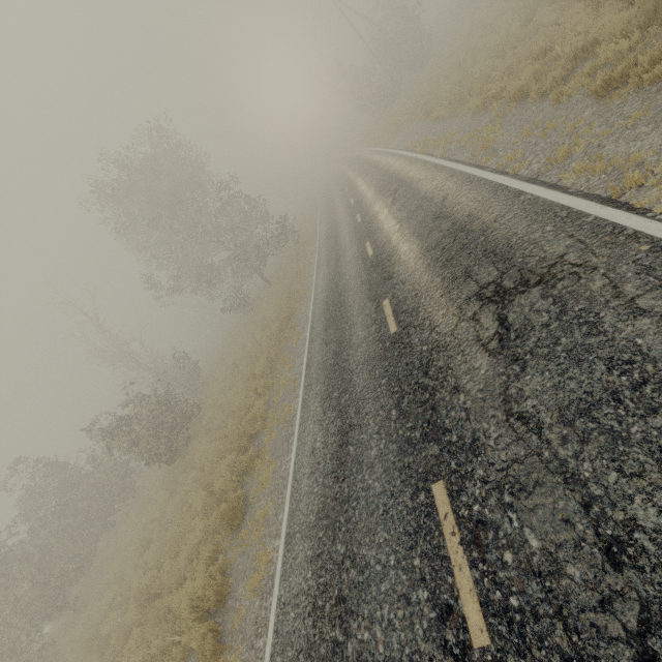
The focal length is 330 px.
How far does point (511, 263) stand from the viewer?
538 cm

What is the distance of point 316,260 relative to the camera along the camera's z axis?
19.6 metres

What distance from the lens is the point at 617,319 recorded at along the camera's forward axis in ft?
11.6

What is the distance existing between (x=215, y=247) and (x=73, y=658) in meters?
26.8

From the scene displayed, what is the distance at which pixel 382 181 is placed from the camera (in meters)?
16.9

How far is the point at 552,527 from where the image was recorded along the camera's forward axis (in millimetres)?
2885

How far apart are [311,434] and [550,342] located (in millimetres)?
5192

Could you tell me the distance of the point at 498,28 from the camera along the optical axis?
15.9m

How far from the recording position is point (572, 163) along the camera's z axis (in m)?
5.92

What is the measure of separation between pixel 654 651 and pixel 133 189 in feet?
84.8

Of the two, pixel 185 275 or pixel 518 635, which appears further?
pixel 185 275

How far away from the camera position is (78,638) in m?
12.8

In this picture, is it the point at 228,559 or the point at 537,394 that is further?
the point at 228,559

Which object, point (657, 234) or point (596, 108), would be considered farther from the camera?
point (596, 108)

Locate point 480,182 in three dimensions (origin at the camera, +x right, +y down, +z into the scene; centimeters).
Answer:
(364, -362, 806)

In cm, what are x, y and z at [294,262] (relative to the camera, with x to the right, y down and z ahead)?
(-304, -570, 2741)

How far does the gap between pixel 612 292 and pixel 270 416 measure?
367 inches

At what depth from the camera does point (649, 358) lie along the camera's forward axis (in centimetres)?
308

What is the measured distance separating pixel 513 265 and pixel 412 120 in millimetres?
20047

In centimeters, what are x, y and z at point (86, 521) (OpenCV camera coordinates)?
(-1428, 1114, 1933)

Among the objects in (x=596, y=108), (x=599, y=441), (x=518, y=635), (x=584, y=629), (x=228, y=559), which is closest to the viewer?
(x=584, y=629)

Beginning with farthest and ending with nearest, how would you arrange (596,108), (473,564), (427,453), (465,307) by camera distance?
(596,108), (465,307), (427,453), (473,564)
